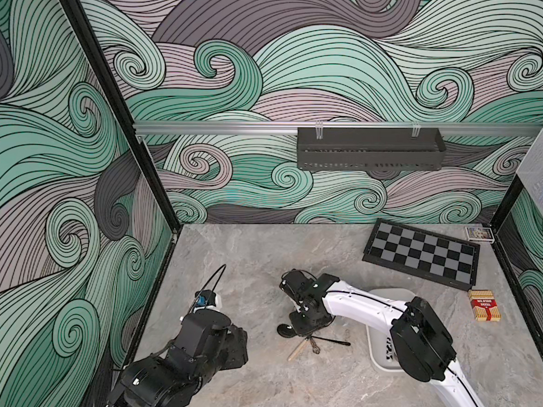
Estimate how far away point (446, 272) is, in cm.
104.7
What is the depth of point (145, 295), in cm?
108.7
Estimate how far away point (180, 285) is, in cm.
107.0
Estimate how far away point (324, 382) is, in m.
0.88
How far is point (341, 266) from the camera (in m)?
1.12
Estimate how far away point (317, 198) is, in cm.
119.7
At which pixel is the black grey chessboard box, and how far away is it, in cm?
(402, 247), 112.0 cm
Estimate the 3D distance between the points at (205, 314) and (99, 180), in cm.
58.8
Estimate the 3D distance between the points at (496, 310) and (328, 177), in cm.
66.1
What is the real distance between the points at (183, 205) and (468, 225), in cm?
105.1
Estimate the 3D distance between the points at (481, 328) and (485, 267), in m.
0.24
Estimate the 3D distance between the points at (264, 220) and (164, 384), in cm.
86.4
